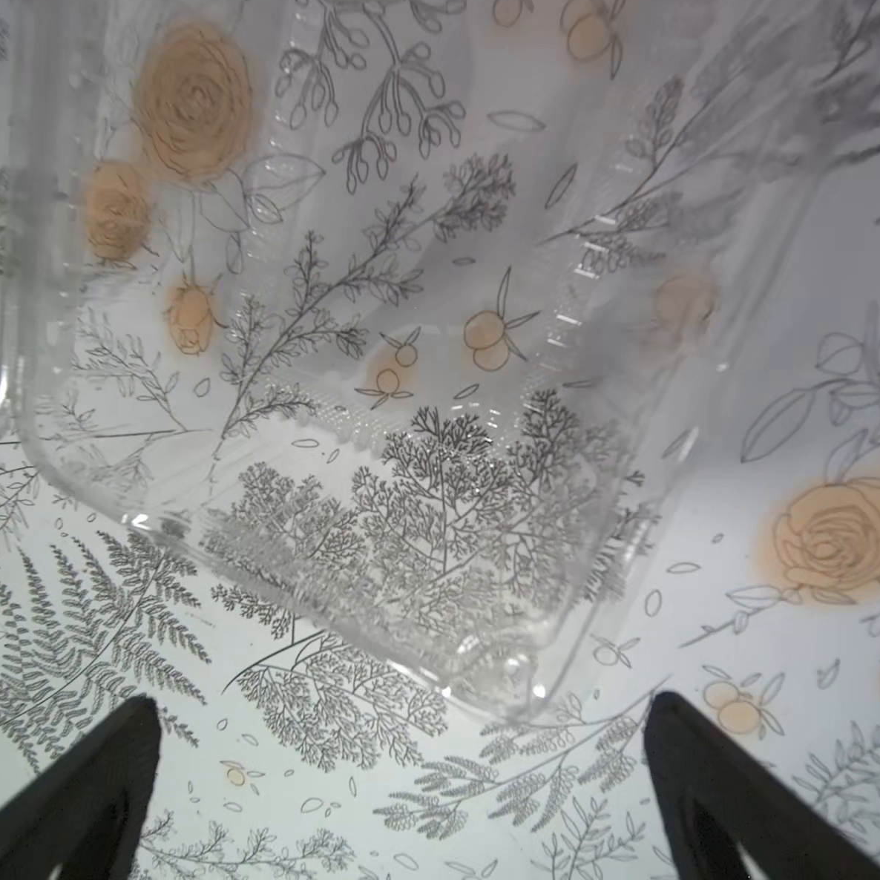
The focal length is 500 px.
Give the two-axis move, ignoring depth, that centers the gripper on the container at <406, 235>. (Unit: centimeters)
right by 0.2 centimetres, up by 7.3 centimetres
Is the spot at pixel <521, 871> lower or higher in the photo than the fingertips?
lower
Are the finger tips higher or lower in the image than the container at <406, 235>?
lower
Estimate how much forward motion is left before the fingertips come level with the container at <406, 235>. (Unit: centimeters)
8.2 centimetres
